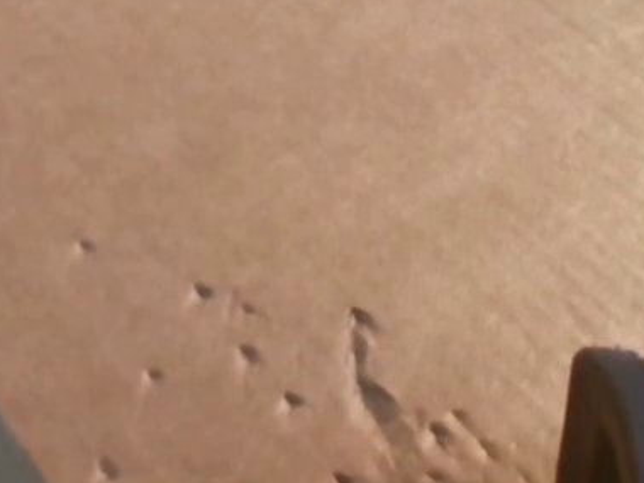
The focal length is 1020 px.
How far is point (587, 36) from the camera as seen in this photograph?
171 millimetres

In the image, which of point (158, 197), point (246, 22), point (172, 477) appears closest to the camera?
point (172, 477)

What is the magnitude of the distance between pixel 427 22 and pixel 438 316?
0.056 m

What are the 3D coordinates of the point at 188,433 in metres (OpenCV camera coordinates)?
(-0.016, 0.023, 0.121)

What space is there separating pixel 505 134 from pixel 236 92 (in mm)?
41

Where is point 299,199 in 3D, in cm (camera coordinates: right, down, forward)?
(-0.3, -0.6, 14.2)

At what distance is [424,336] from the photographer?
0.435 ft

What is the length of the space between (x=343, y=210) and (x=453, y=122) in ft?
0.082

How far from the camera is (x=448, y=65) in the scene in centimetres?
16.2

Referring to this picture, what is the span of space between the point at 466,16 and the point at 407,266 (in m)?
0.053

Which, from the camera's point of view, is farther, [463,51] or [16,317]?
[463,51]

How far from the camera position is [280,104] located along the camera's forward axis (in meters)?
0.152

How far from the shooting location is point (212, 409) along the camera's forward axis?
0.402 ft

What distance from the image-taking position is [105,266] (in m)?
0.132

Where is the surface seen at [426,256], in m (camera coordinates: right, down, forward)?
(0.014, 0.002, 0.140)

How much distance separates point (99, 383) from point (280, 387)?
0.072ft

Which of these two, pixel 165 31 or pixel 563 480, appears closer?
pixel 563 480

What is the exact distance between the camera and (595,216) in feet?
0.488

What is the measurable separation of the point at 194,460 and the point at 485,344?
40 mm

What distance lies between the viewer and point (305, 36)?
0.161m

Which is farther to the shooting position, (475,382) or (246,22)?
(246,22)

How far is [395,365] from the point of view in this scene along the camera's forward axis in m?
0.130

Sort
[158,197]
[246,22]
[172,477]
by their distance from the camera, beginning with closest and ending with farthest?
1. [172,477]
2. [158,197]
3. [246,22]
